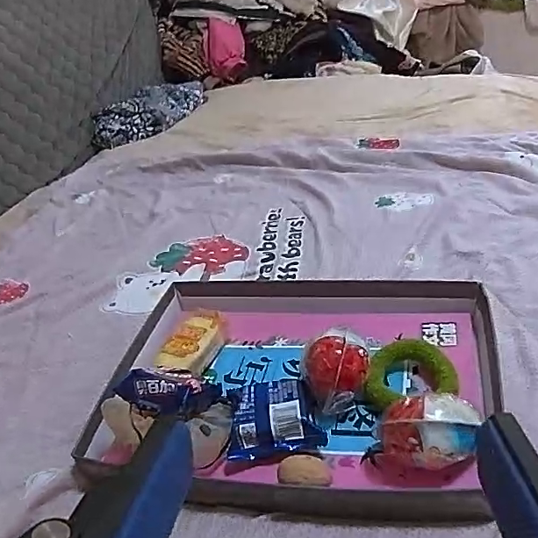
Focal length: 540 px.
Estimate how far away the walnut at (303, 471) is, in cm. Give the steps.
Physical size ≈ 3.5 cm
Opposite edges: (276, 471), (331, 471)
Size in the image = 331 − 276 = 55 px
Distance from the camera = focal length × physical size / size in the image = 540 × 3.5 / 55 = 34.4 cm
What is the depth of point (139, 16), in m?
1.510
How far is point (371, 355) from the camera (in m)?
0.452
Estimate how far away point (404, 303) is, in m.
0.495
